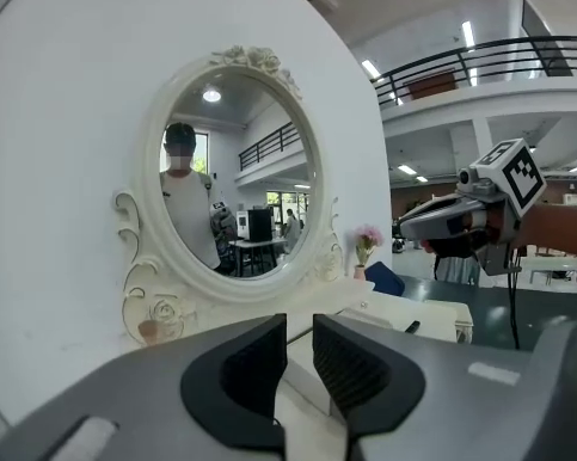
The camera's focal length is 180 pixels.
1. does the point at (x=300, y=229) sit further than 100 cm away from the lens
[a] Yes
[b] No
[b] No
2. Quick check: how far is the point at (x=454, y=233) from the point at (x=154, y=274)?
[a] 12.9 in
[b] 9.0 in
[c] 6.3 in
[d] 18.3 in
[d] 18.3 in
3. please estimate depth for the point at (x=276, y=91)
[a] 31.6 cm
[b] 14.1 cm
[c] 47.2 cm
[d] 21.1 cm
[c] 47.2 cm
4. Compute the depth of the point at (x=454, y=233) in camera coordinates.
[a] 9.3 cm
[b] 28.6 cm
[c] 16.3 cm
[c] 16.3 cm
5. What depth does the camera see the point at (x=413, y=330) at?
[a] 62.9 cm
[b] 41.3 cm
[b] 41.3 cm
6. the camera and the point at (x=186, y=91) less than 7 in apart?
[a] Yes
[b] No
[b] No
